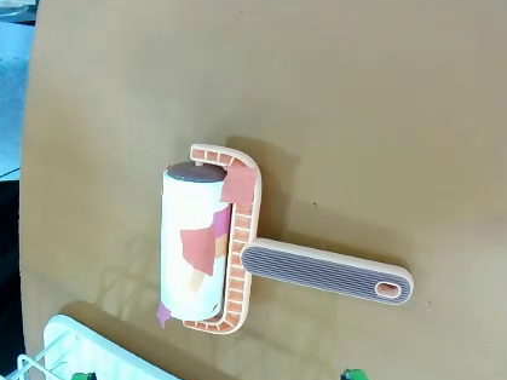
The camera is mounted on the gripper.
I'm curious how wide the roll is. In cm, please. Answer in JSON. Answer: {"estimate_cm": 4.3}
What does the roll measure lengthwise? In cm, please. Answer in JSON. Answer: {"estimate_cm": 10.8}
